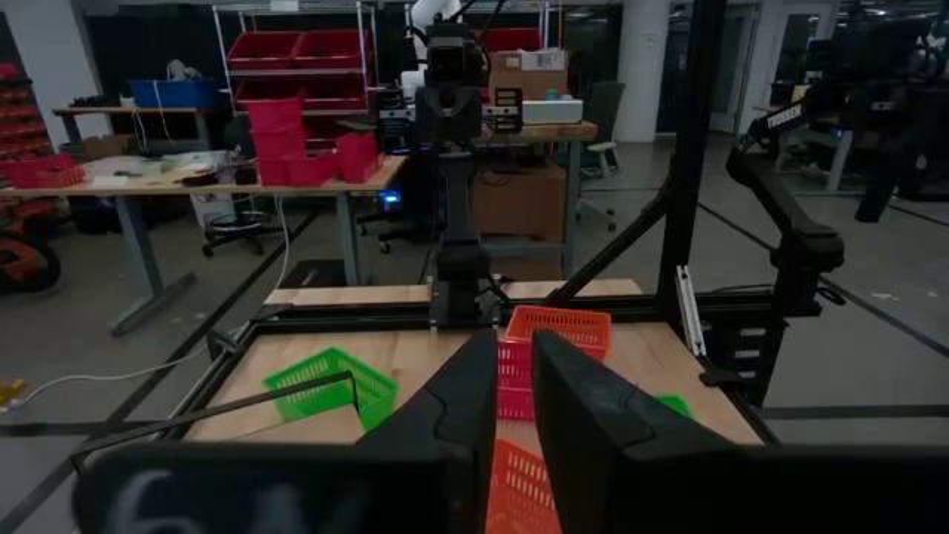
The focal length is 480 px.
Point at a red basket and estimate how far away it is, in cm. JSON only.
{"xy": [261, 51], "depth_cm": 370.7}
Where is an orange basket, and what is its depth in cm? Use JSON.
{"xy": [582, 327], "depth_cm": 78.7}
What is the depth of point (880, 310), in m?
2.73
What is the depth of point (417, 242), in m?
3.65
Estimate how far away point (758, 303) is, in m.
0.89
